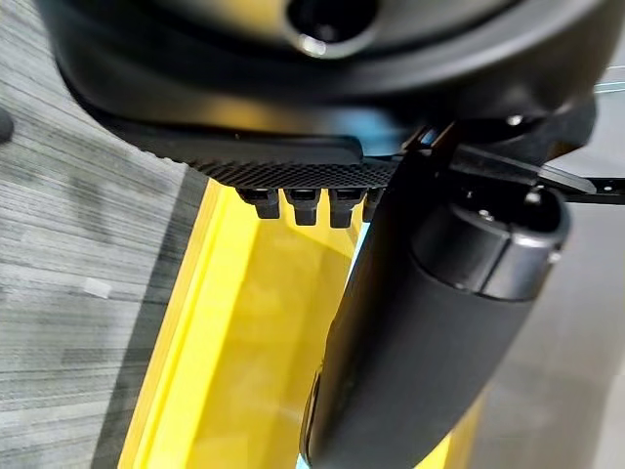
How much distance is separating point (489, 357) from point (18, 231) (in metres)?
0.640

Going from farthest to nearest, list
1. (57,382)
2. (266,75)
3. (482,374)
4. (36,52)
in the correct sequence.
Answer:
(57,382), (36,52), (482,374), (266,75)

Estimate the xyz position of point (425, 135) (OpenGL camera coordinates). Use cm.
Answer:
(2.0, 2.2, -5.8)

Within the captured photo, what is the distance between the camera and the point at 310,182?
0.327ft

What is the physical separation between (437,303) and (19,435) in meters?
0.746

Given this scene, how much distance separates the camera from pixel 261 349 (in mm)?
638

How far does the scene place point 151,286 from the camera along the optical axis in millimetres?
622

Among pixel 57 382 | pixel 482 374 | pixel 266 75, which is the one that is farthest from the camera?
pixel 57 382

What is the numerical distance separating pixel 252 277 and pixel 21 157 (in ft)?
1.301

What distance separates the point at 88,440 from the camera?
1.861 ft

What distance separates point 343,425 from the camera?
3.47 inches

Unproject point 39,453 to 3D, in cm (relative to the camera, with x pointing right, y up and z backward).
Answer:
(-50.4, -36.6, -50.6)

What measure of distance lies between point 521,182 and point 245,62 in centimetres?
5.6

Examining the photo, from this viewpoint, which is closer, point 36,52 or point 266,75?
point 266,75

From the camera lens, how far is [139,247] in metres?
0.590

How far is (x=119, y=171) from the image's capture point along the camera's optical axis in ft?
1.787

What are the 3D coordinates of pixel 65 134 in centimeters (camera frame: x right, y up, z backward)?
(-42.1, 18.1, -47.8)

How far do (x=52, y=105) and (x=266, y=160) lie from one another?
0.600m

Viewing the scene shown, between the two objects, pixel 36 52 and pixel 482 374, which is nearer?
pixel 482 374

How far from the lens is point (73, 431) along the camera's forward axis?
1.788 ft

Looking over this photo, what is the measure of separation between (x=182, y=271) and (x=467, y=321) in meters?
0.543

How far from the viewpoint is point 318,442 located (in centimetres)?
9.6

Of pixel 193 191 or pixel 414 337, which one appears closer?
pixel 414 337
